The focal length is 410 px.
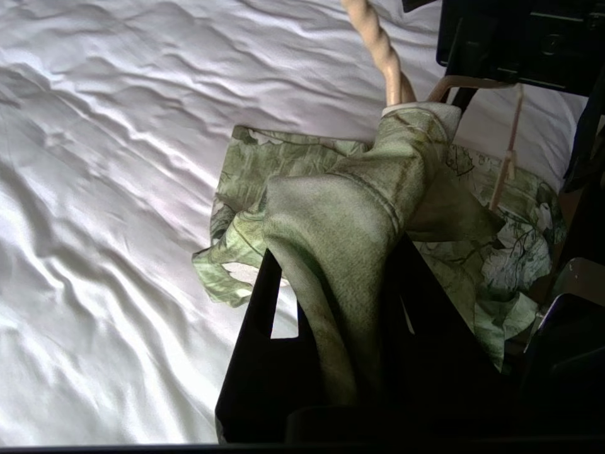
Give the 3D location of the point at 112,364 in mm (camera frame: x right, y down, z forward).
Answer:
(-193, 139, 403)

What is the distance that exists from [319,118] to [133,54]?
0.259 m

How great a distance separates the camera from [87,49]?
1.714ft

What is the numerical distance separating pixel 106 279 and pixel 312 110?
0.321 meters

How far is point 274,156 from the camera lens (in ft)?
1.603

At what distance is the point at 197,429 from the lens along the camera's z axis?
391 millimetres

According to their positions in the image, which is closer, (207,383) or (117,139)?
(207,383)

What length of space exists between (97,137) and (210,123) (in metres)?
0.135

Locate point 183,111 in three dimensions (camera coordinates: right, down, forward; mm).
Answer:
(-151, -144, 510)

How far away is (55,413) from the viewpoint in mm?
383

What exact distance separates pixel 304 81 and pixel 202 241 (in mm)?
256

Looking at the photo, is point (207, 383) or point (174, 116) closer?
point (207, 383)

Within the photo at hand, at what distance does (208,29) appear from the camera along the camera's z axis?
0.555m

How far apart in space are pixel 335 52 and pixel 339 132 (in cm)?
13.0

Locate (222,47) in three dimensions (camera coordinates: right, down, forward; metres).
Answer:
(-0.109, -0.242, 0.548)

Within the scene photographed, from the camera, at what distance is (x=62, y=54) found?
51.7 cm

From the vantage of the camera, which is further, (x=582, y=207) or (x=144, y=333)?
(x=582, y=207)

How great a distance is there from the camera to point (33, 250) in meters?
0.432

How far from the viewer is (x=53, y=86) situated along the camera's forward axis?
504 millimetres

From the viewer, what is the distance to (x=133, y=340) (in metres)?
0.412

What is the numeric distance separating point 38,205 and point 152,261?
147mm
